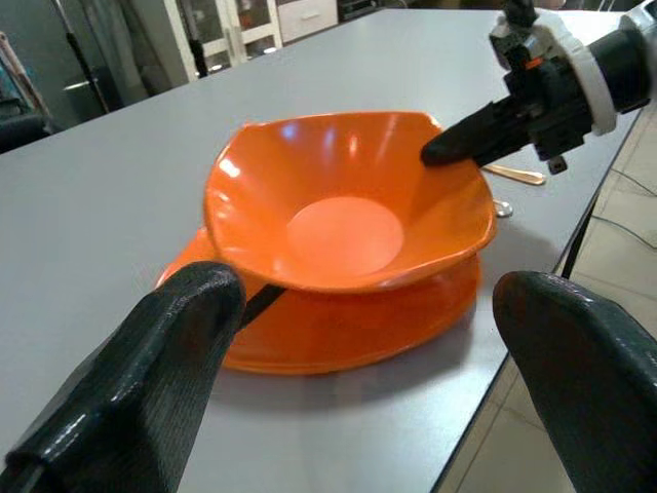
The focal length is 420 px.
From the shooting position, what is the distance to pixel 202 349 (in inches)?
3.13

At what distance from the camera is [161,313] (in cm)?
6.9

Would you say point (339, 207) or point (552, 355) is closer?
point (552, 355)

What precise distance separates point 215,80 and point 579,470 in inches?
34.43

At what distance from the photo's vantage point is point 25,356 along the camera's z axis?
11.32 inches

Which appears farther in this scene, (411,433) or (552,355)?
(411,433)

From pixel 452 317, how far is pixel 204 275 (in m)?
0.210

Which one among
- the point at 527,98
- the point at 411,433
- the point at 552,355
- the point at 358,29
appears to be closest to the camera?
the point at 552,355

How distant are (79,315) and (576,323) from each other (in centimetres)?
34.0

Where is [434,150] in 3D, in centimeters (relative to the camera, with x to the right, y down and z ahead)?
(7.3, -7.1, 30.8)

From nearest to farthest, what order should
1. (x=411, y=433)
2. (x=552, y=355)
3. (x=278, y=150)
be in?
(x=552, y=355) < (x=411, y=433) < (x=278, y=150)

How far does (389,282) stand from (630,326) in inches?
6.10

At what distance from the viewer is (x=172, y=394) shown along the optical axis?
0.067 meters

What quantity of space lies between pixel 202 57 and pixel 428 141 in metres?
0.797

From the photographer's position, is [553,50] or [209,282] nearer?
[209,282]

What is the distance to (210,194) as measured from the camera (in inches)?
11.00

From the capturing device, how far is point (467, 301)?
0.894 ft

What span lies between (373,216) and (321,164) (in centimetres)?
6.2

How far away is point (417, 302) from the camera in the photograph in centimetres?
27.8

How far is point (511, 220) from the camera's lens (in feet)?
1.141

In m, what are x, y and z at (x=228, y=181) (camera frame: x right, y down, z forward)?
(-0.077, -0.047, 0.300)

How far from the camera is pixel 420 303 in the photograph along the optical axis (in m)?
0.276

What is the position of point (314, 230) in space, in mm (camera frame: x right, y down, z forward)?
(-16, -12, 326)
